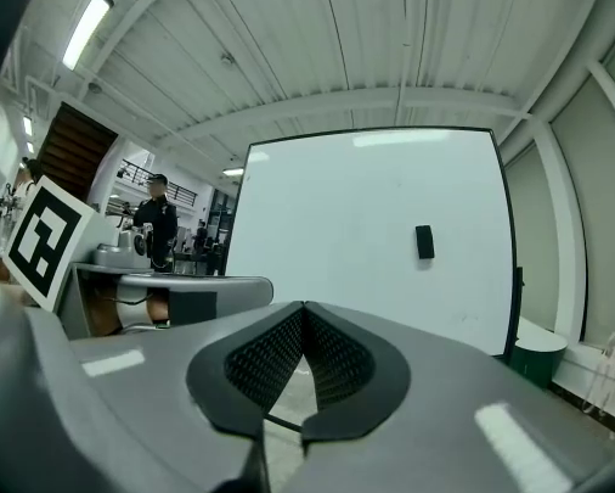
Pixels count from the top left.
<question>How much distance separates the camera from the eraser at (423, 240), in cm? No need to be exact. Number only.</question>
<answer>51</answer>
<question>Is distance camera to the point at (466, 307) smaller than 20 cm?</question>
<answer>No.</answer>
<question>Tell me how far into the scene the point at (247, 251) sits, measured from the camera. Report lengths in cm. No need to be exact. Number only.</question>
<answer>73</answer>
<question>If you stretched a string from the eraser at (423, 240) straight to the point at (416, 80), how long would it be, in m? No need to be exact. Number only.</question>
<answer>1.53</answer>
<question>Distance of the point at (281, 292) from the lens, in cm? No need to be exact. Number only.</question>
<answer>66</answer>
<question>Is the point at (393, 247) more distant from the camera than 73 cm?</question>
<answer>No.</answer>
